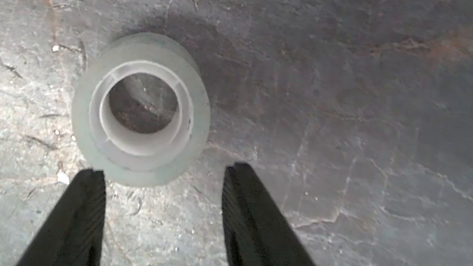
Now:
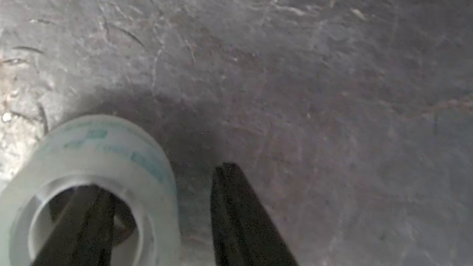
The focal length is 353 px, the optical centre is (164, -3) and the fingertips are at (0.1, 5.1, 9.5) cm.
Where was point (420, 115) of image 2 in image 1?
[369, 54]
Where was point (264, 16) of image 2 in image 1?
out of view
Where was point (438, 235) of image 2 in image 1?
[381, 147]
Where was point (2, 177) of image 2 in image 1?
[52, 93]
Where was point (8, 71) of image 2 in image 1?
[57, 14]
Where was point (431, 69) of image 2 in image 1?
[378, 19]
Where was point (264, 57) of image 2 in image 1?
[250, 7]
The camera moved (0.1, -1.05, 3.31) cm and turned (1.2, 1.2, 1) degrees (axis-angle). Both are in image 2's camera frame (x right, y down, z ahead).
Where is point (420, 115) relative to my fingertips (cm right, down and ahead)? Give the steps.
Same point in image 1: (369, 54)
Lens distortion: small
Without the rotation = (369, 54) rotated by (-1.2, -1.2, -1) degrees = (361, 57)
Disparity in x = 361 - 420 = -59 px
Pixels from centre = 361 - 164 = 197 px
Depth = (focal length * move right - pixels from centre * move ahead) / disparity = (353 * 0.1 - 197 * 3.31) / (-59) = (35.3 - 652.07) / (-59) = -616.77 / (-59) = 10.5 cm
Right of the camera ≈ 7.6 cm
Down from the camera ≈ 3.3 cm
From the fingertips = (right, down, depth) - fingertips = (7.6, 3.3, 10.5) - (0.1, 5.1, 9.5) = (7.5, -1.8, 1.0) cm
Would the fingertips close on that exact spot? no
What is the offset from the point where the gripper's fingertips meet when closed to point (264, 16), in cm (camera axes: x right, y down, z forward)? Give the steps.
Same point in image 1: out of view, so can't triangulate
Depth by eye ≈ 10.2 cm
Right of the camera = (x - centre x) * depth / focal length = (264 - 164) * 10.2 / 353 = 2.9 cm
Down from the camera = (y - centre y) * depth / focal length = (16 - (-3)) * 10.2 / 353 = 0.5 cm
From the fingertips = (right, down, depth) - fingertips = (2.9, 0.5, 10.2) - (0.1, 5.1, 9.5) = (2.8, -4.6, 0.7) cm
Would the fingertips close on that exact spot? no
